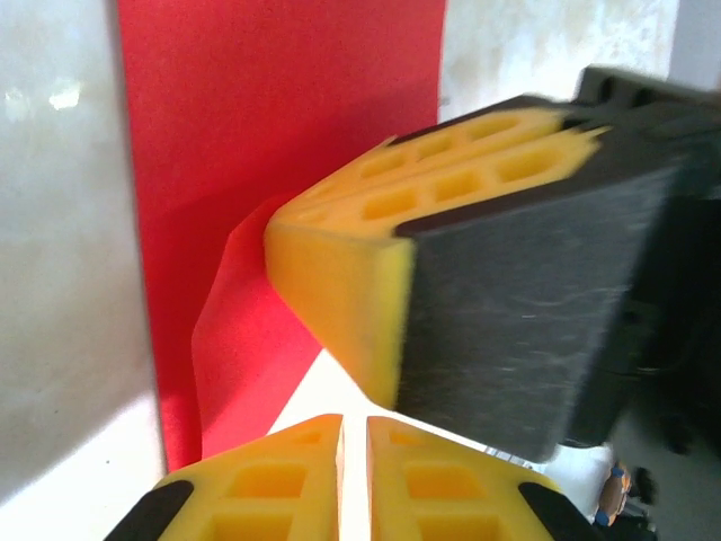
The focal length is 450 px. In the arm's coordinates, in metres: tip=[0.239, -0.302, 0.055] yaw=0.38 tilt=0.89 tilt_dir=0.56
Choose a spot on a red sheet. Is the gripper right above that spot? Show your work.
Red sheet: at (256, 96)
Where the gripper would land: (240, 372)
Offset right in the picture: about 0.011 m
Offset up in the picture: about 0.070 m
Picture right, in the arm's axes = (cos(yaw), sin(yaw)) = (cos(0.38), sin(0.38)) = (0.929, 0.371)
Picture up, in the arm's axes = (-sin(yaw), cos(yaw)) = (-0.371, 0.929)
Move = offset right * picture right + offset up * picture up = 0.011 * (0.929, 0.371) + 0.070 * (-0.371, 0.929) = (-0.016, 0.069) m
New position = tip + move = (0.239, -0.302) + (-0.016, 0.069) = (0.223, -0.233) m
Length of the move = sqrt((-0.016)^2 + 0.069^2) = 0.071 m
Lined up (within 0.02 m)? 0.071 >= 0.02, so no
